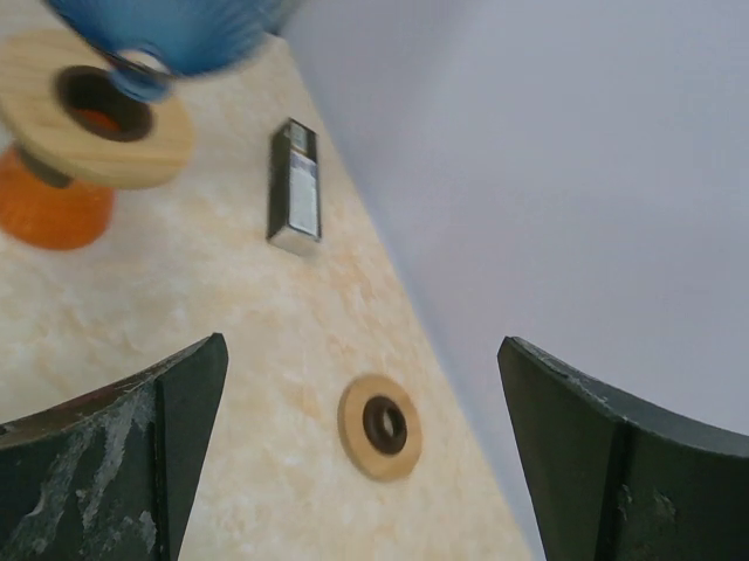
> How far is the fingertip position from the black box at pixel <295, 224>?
about 15.6 inches
